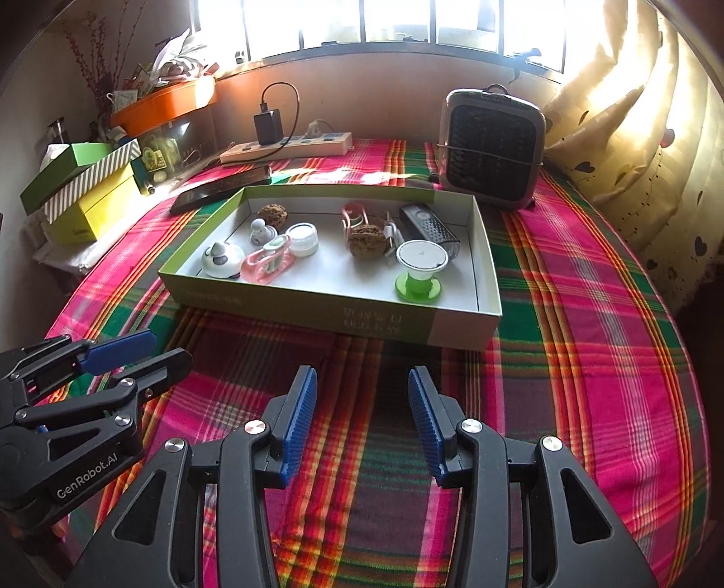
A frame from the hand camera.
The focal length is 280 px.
pixel (211, 126) distance to camera: 0.516m
pixel (214, 303) depth from viewpoint: 0.182m
pixel (276, 271) z-depth: 0.214m
depth reading for pixel (155, 256): 0.260m
estimated depth of pixel (172, 303): 0.205m
pixel (133, 329) camera range: 0.186m
pixel (214, 303) to pixel (155, 256) dist: 0.166m
lens-to-pixel (359, 344) distance: 0.170m
